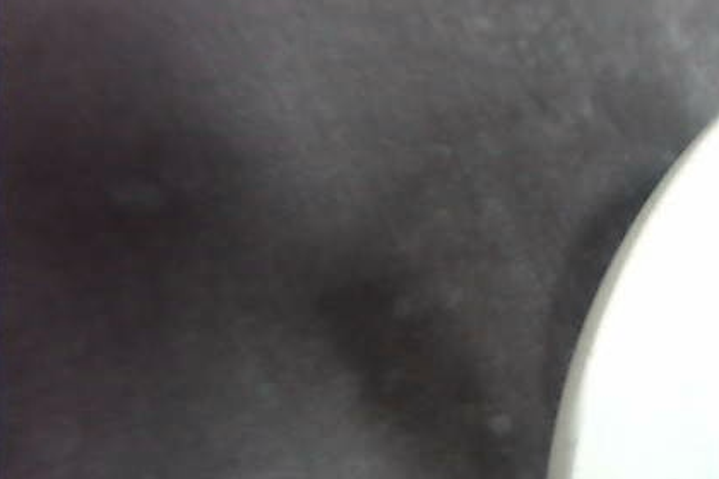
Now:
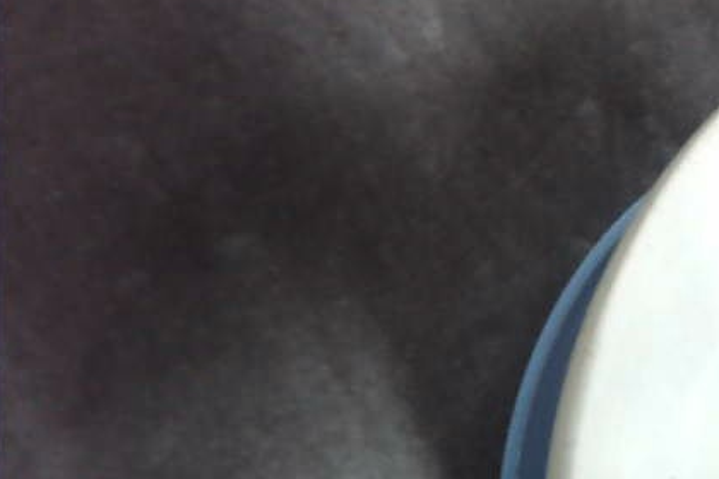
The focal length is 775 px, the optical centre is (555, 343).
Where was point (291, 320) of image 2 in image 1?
[519, 249]
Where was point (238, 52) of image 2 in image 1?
[498, 114]
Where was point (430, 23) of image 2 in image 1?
[589, 110]
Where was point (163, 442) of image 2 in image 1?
[456, 300]
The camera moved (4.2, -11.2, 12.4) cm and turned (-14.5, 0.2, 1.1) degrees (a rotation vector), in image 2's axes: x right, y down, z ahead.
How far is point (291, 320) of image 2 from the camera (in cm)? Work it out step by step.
Same point in image 1: (519, 249)
Lens distortion: small
Without the rotation = (519, 249) rotated by (14.5, -0.2, -1.1) degrees = (510, 40)
Shift in y = 40 - 320 = -280 px
Pixels from centre = 40 - 343 = -303 px
Depth = (focal length * move down - pixels from centre * move ahead) / shift = (775 * (-11.2) - (-303) * 12.4) / (-280) = (-8680 - (-3757.2)) / (-280) = -4922.8 / (-280) = 17.6 cm
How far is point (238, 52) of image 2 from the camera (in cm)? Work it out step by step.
Same point in image 1: (498, 114)
Lens distortion: small
Without the rotation = (498, 114) rotated by (14.5, -0.2, -1.1) degrees = (481, -121)
Shift in x = 481 - 238 = 243 px
Pixels from centre = 481 - 555 = -74 px
Depth = (focal length * move right - pixels from centre * move ahead) / shift = (775 * 4.2 - (-74) * 12.4) / 243 = (3255 - (-917.6)) / 243 = 4172.6 / 243 = 17.2 cm
